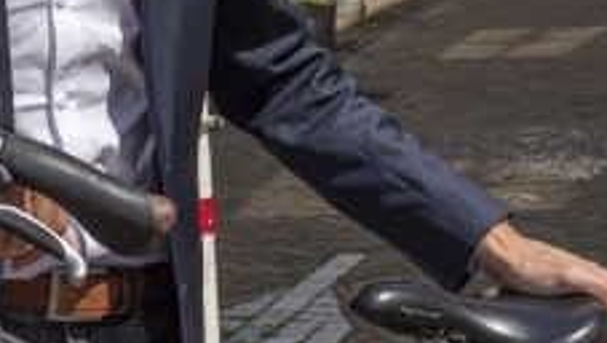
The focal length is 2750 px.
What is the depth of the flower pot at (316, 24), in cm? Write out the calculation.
Opposite edges: (329, 2), (329, 50)
Real size ≈ 20.0 cm
Size in the image = 50 - 2 = 48 px
Depth = focal length * real size / size in the image = 2750 * 20.0 / 48 = 1145.8 cm
